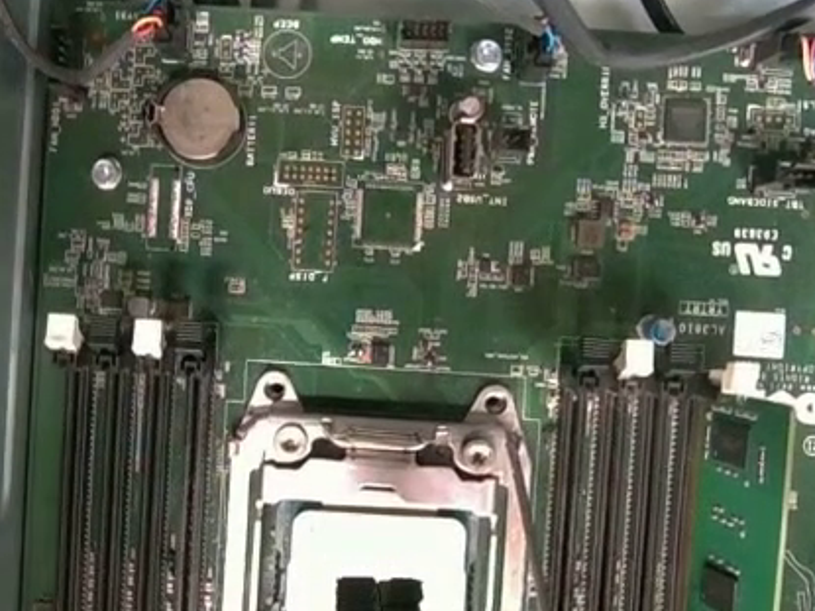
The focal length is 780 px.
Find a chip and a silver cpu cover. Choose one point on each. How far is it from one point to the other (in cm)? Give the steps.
Chip: at (684, 128), depth ≈ 19.7 cm
Silver cpu cover: at (409, 498), depth ≈ 19.1 cm
Difference across the image ≈ 11.6 cm
Depth difference = 19.7 - 19.1 = 0.6 cm
Distance = √(difference across the image² + depth difference²) = √(11.6² + 0.6²) = 11.6 cm
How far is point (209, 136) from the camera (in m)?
0.19
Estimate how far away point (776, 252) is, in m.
0.20
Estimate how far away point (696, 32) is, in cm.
21.0
